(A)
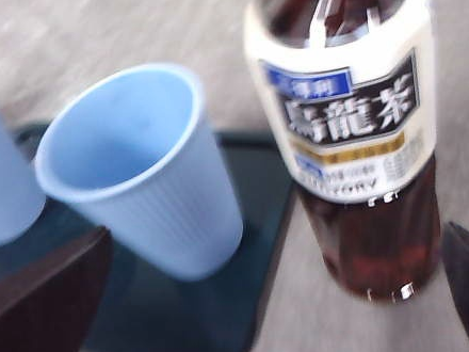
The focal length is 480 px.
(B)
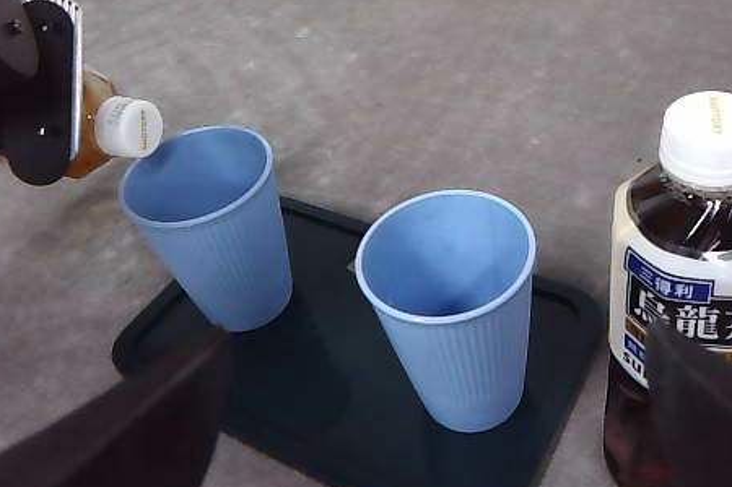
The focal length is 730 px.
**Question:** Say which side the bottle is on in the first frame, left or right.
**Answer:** right

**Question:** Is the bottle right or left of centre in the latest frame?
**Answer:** right

